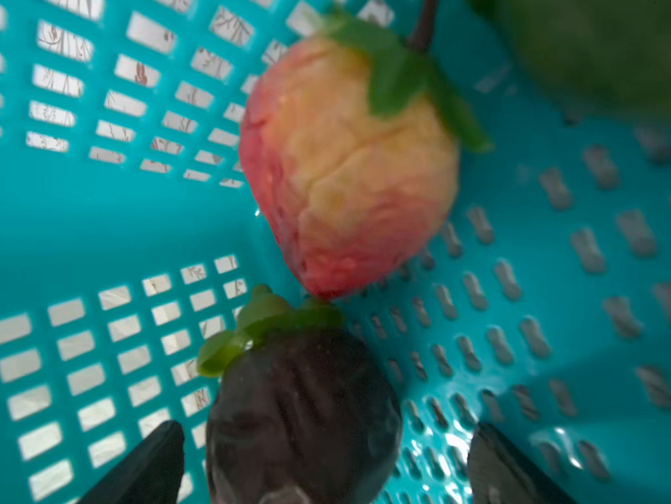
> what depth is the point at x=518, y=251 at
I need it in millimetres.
85 millimetres.
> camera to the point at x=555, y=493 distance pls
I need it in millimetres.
68 millimetres.
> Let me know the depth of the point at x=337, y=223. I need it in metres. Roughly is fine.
0.06 metres.
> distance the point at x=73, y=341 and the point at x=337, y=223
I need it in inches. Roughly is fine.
4 inches.
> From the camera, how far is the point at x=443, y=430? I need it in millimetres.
105 millimetres.
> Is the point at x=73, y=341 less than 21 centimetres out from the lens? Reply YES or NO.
YES.
